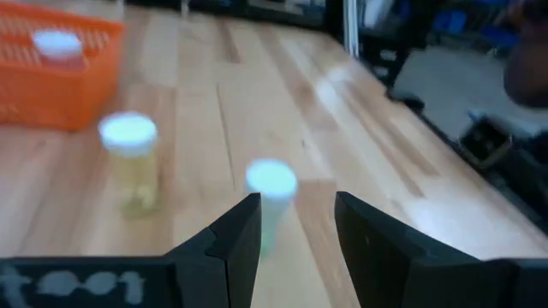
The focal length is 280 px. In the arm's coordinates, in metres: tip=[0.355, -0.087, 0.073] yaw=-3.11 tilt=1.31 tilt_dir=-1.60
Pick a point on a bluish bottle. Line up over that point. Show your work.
Bluish bottle: at (272, 192)
Where the gripper would land: (264, 302)
Offset right in the picture ≈ -0.009 m (measured in the arm's xy plane; from this camera angle, the point appears right of the landing spot)
Offset up in the picture ≈ 0.021 m
Picture right, in the arm's axes = (cos(yaw), sin(yaw)) = (cos(-3.11), sin(-3.11)) = (-1.000, -0.032)
Picture up, in the arm's axes = (-sin(yaw), cos(yaw)) = (0.032, -1.000)
Move = offset right · picture right + offset up · picture up = -0.009 · (-1.000, -0.032) + 0.021 · (0.032, -1.000) = (0.010, -0.021) m
Goal = tip + move = (0.355, -0.087) + (0.010, -0.021) = (0.365, -0.108) m
Distance to move = √(0.010² + (-0.021)²) = 0.023 m
Lined up already (within 0.02 m)? 0.023 ≥ 0.02, so no
